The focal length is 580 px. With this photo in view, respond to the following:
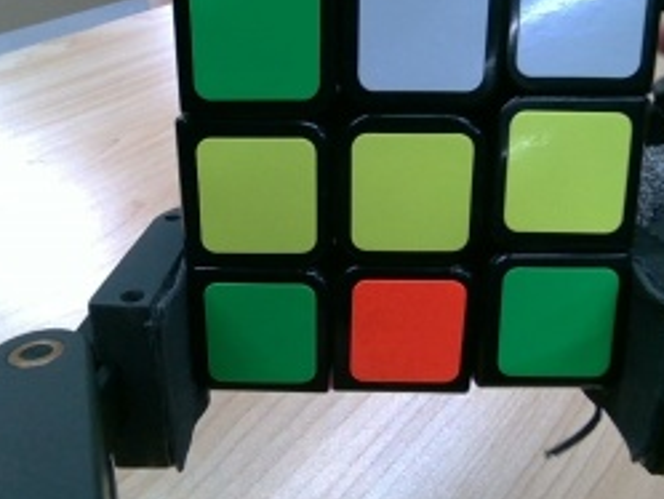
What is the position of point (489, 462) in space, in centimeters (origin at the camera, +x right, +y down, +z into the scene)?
(4.4, 6.0, 16.5)

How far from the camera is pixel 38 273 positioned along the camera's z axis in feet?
0.757

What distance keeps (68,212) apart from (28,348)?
0.210 meters

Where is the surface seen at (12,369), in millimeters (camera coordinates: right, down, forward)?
(-38, 14, 67)

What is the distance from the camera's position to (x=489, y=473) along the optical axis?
0.163 m

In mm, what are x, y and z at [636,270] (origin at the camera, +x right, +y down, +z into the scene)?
(43, 3, 82)

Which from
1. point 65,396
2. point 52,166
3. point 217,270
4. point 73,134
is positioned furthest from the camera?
point 73,134

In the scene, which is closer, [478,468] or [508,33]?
[508,33]

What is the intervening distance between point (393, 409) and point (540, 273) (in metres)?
0.109

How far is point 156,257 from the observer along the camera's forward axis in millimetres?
86

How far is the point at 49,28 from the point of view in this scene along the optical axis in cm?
147.4

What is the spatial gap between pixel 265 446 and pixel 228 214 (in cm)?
10.9

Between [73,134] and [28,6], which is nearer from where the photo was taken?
[73,134]

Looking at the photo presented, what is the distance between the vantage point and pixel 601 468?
0.535ft

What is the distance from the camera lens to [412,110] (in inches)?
3.02

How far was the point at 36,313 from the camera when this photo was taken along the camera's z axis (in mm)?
213

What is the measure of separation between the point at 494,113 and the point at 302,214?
2.9 cm

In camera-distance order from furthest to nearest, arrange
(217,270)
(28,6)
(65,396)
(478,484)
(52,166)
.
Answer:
(28,6) > (52,166) > (478,484) > (217,270) > (65,396)

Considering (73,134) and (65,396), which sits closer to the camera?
(65,396)

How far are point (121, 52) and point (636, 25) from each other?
409 mm

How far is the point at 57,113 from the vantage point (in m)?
0.341

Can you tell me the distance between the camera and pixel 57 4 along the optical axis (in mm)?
1467

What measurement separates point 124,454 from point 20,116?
321mm
